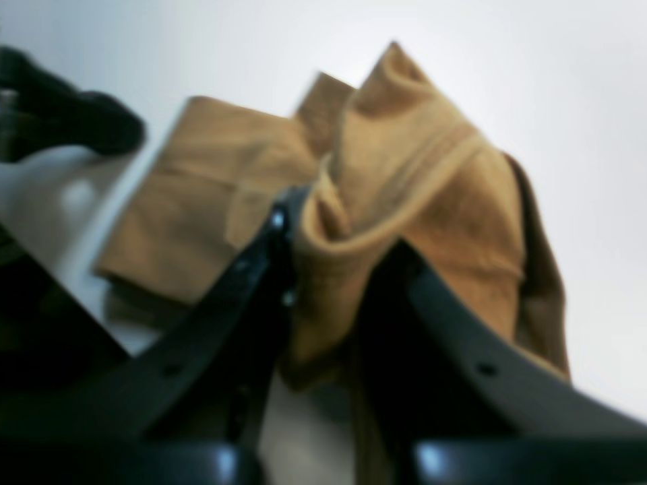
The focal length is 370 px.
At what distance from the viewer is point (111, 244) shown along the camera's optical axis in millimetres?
232

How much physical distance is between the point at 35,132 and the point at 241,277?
7.96 inches

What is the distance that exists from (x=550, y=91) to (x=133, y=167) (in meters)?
0.29

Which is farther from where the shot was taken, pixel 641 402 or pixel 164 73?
pixel 164 73

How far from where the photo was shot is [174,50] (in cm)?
29.4

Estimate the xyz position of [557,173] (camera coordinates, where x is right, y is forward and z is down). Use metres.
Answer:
(0.138, 0.215, -0.041)

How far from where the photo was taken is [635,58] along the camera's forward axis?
234mm

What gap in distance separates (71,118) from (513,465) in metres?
0.27

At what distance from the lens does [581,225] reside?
7.98 inches

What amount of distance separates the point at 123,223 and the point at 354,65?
190mm

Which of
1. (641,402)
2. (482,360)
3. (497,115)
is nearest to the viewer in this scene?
(482,360)

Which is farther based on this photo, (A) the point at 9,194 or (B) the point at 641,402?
(A) the point at 9,194

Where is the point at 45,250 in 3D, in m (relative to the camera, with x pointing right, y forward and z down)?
(-0.191, 0.258, 0.006)

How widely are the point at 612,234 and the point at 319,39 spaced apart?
0.768 ft

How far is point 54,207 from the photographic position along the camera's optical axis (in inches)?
10.45

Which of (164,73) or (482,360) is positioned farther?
(164,73)

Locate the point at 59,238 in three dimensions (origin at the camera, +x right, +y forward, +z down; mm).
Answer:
(-182, 258, -2)

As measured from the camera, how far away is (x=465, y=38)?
261 mm

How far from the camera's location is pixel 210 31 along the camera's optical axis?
11.66 inches

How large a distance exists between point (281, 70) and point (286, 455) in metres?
0.25

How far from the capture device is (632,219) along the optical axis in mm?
199

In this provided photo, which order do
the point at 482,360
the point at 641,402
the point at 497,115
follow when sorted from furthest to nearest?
the point at 497,115, the point at 641,402, the point at 482,360

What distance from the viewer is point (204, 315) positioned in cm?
7.1
